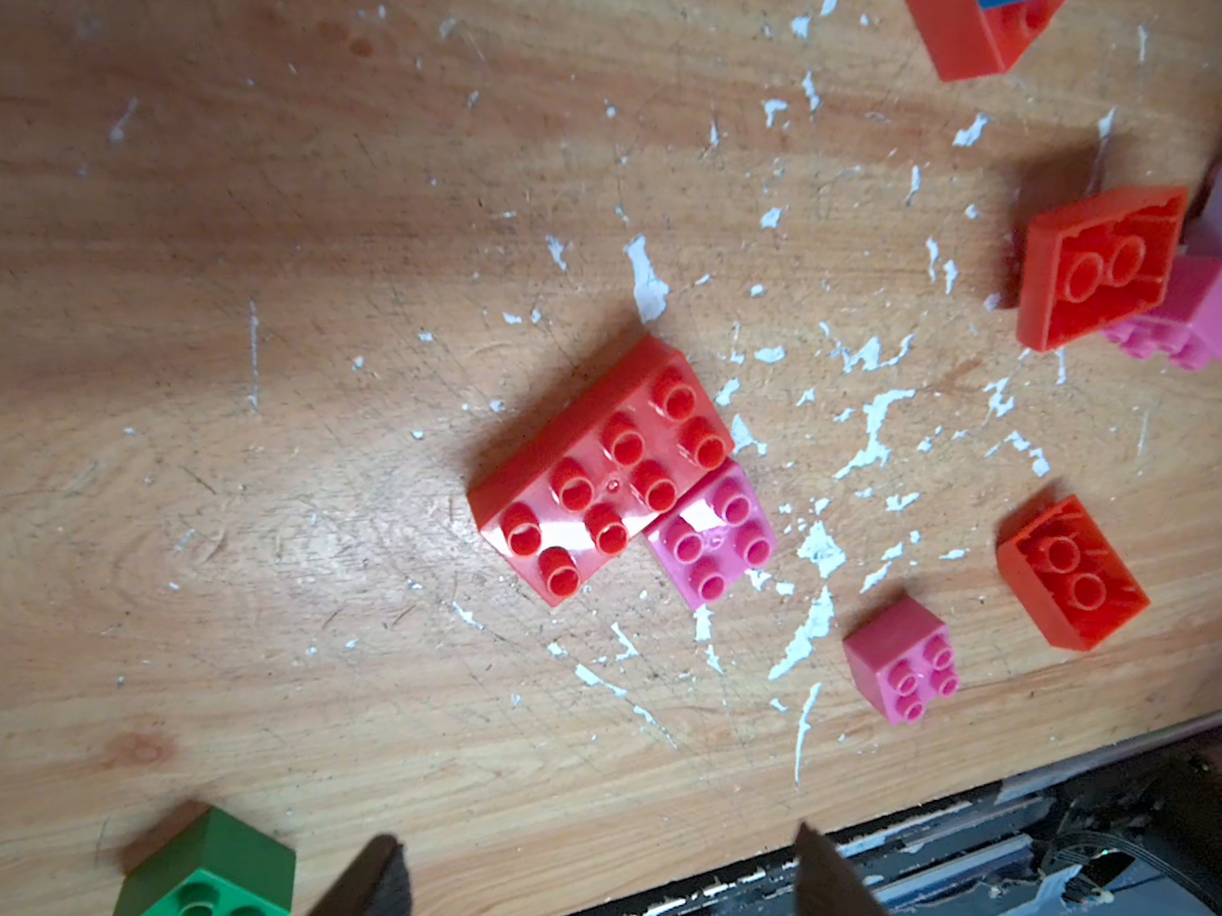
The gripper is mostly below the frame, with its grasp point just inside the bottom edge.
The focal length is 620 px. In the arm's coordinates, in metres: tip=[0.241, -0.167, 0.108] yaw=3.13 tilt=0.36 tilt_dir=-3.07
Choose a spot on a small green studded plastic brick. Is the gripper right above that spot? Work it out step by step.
Small green studded plastic brick: at (206, 896)
Spot straight below the gripper: (473, 564)
Error right in the image ≈ -0.078 m
Error up in the image ≈ -0.068 m
Image right, in the arm's axes = (cos(yaw), sin(yaw)) = (cos(3.13), sin(3.13)) = (-1.000, 0.012)
Image up, in the arm's axes = (-sin(yaw), cos(yaw)) = (-0.012, -1.000)
Move = error right * image right + error up * image up = -0.078 * (-1.000, 0.012) + (-0.068) * (-0.012, -1.000) = (0.079, 0.067) m
Target = tip + move = (0.241, -0.167) + (0.079, 0.067) = (0.320, -0.100) m
Distance to move = sqrt(0.079^2 + 0.067^2) = 0.104 m
Lined up (within 0.02 m)? 0.104 >= 0.02, so no
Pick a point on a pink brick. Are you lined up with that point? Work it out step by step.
Pink brick: at (898, 654)
Spot straight below the gripper: (473, 564)
Error right in the image ≈ 0.146 m
Error up in the image ≈ -0.053 m
Image right, in the arm's axes = (cos(yaw), sin(yaw)) = (cos(3.13), sin(3.13)) = (-1.000, 0.012)
Image up, in the arm's axes = (-sin(yaw), cos(yaw)) = (-0.012, -1.000)
Move = error right * image right + error up * image up = 0.146 * (-1.000, 0.012) + (-0.053) * (-0.012, -1.000) = (-0.145, 0.055) m
Target = tip + move = (0.241, -0.167) + (-0.145, 0.055) = (0.096, -0.112) m
Distance to move = sqrt((-0.145)^2 + 0.055^2) = 0.155 m
Lined up (within 0.02 m)? 0.155 >= 0.02, so no
